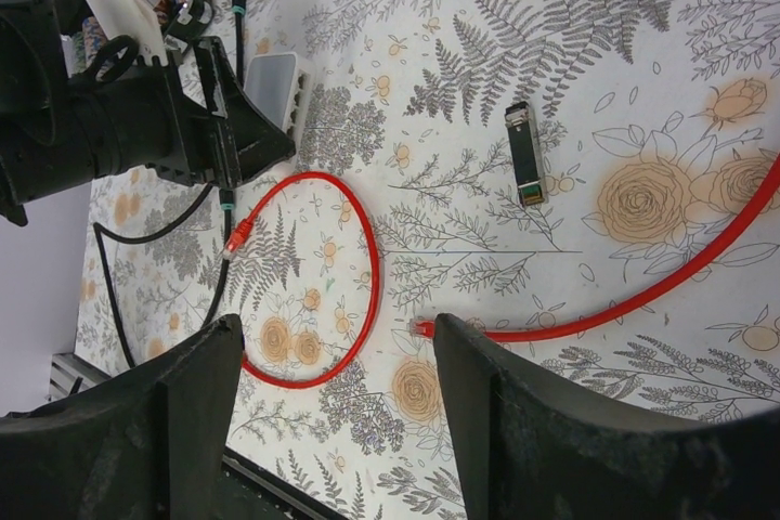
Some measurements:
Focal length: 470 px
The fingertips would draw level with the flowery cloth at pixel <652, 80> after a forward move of 139 millimeters.
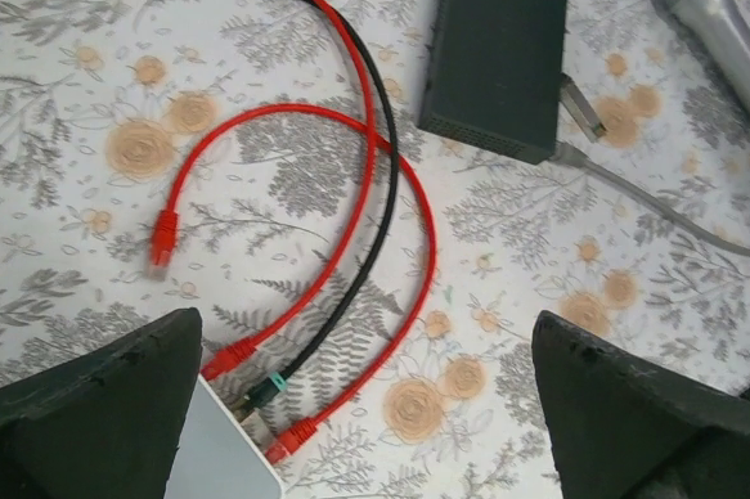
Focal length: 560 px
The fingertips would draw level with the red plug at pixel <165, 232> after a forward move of 135 millimeters.
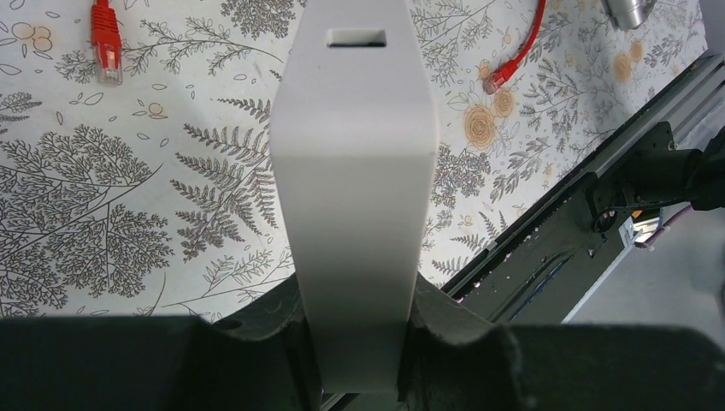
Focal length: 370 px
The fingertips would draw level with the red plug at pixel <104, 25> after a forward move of 137 millimeters.
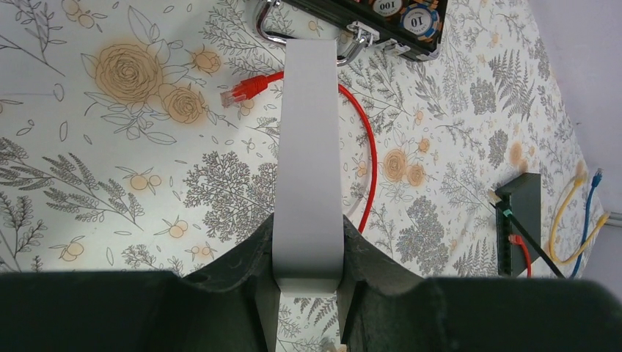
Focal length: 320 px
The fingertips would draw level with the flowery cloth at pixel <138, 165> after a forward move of 74 millimeters.
